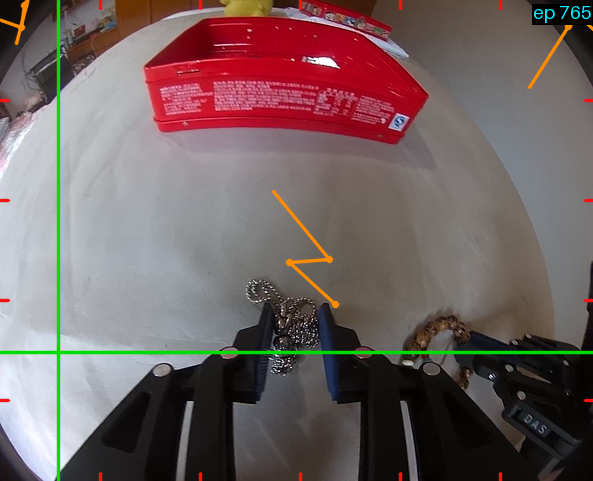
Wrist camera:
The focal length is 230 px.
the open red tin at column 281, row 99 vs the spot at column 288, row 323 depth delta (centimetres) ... 3.1
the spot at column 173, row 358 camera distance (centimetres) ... 10.1
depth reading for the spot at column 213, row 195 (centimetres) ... 14.2
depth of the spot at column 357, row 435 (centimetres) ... 10.1
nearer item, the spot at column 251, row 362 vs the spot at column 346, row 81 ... spot at column 251, row 362
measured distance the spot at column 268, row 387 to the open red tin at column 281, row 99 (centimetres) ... 19.8
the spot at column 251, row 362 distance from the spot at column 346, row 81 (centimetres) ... 19.1
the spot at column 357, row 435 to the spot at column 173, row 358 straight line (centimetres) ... 11.7
